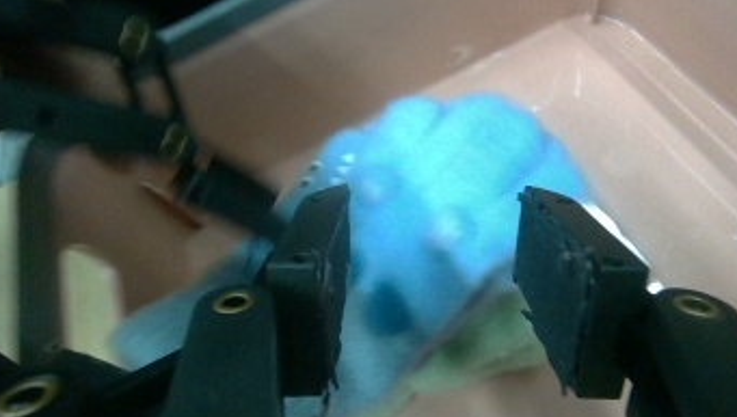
<question>Tell me the distance from the viewpoint to the sock at (450, 182).
A. 0.235 metres
B. 0.137 metres</question>
<answer>B. 0.137 metres</answer>
<question>Which is farther out, the point at (342, 57) or the point at (346, 148)?
A. the point at (346, 148)
B. the point at (342, 57)</question>
<answer>B. the point at (342, 57)</answer>
<question>Quick one: depth of the point at (290, 130)?
A. 0.231 metres
B. 0.480 metres
C. 0.333 metres
D. 0.692 metres</question>
<answer>A. 0.231 metres</answer>
<question>What's the depth of the point at (355, 353) in this frame?
A. 0.126 metres
B. 0.219 metres</question>
<answer>A. 0.126 metres</answer>
<question>What is the Euclidean distance between the point at (50, 301) and the point at (290, 130)?
A. 0.483 metres
B. 0.123 metres
C. 0.062 metres
D. 0.243 metres</question>
<answer>B. 0.123 metres</answer>
<question>Of the point at (50, 301) and the point at (247, 392), which has the smaller depth?
A. the point at (50, 301)
B. the point at (247, 392)</question>
<answer>B. the point at (247, 392)</answer>
<question>how far apart the point at (247, 392) and the sock at (450, 182)
A. 0.095 metres
B. 0.049 metres</question>
<answer>A. 0.095 metres</answer>
